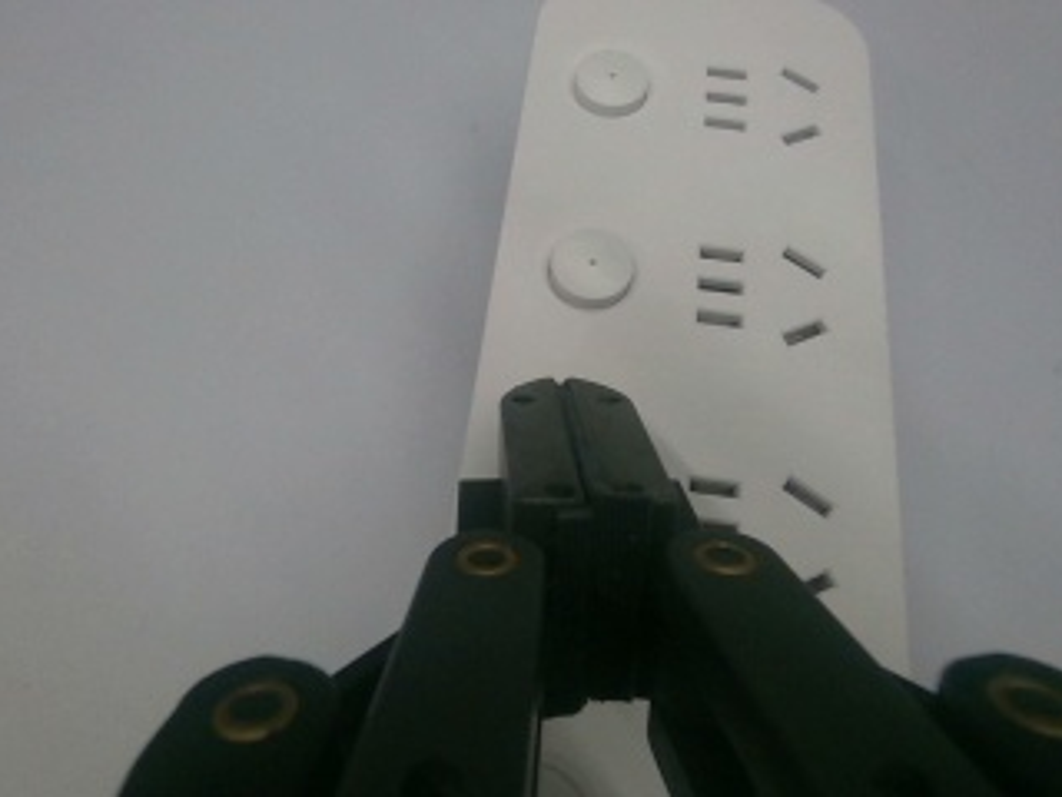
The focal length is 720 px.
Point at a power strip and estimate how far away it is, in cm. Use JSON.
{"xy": [688, 290], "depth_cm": 12.3}
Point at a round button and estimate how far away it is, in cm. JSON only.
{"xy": [592, 257], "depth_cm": 12.4}
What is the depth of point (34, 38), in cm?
18.9
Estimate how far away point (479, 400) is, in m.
0.098
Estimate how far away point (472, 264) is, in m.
0.162
